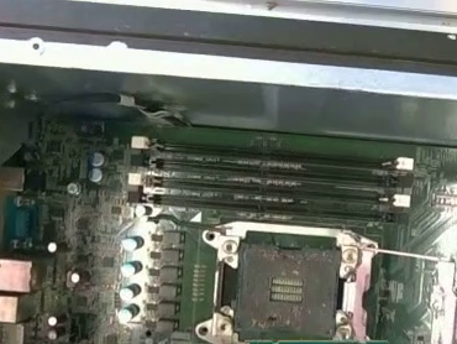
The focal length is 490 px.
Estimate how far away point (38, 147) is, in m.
0.286
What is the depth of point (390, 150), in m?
0.287
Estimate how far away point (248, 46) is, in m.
0.138
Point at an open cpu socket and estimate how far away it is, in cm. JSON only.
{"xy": [287, 288], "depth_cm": 28.7}
